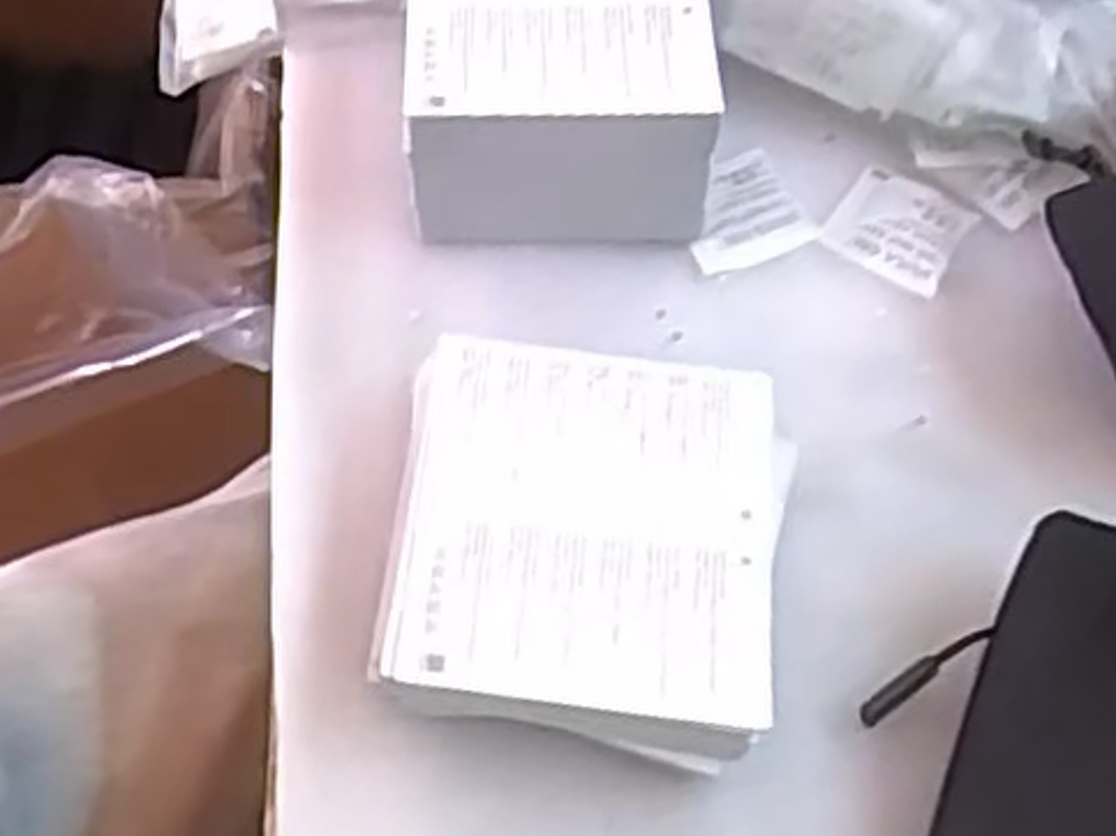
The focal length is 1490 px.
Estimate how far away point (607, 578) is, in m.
0.376
